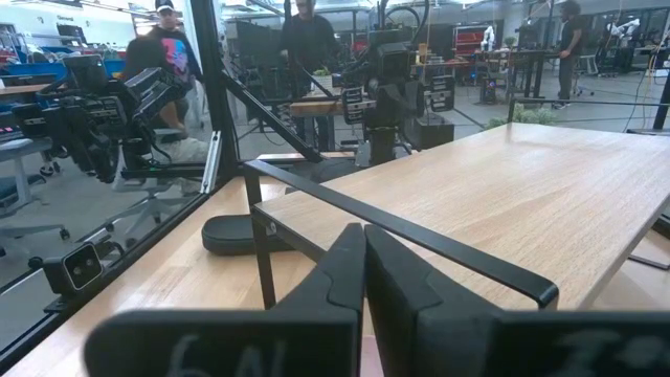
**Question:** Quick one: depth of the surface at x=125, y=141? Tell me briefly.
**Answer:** 80.5 cm, roughly.

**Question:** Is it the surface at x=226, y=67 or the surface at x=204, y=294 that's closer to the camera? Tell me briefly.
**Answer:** Going with the surface at x=204, y=294.

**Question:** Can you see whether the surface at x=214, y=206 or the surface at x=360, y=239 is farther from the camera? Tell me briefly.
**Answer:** The more distant is the surface at x=214, y=206.

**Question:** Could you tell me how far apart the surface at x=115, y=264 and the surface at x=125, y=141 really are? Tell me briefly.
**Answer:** Close to 46.1 cm.

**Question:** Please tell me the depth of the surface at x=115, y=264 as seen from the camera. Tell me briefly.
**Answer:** 45.0 cm.

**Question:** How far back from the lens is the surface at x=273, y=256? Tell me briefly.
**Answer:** I'd say 46.0 cm.

